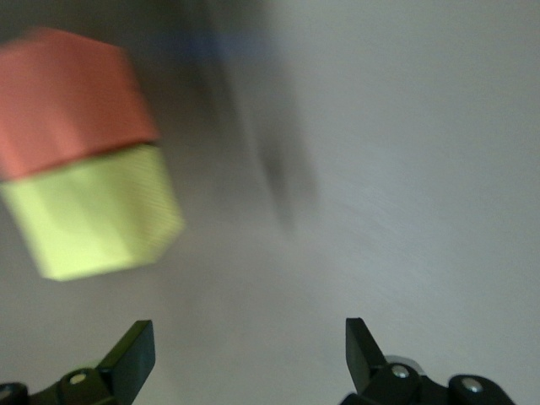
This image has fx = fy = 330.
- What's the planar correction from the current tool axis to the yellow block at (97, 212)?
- Shift 3.3 in to the left and 2.1 in up.
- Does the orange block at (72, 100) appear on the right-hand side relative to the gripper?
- no
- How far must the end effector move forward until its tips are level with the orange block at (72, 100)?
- It's 0.4 in.
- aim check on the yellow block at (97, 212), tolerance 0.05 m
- no
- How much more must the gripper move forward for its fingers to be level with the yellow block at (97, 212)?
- 0.8 in from the fingertips.
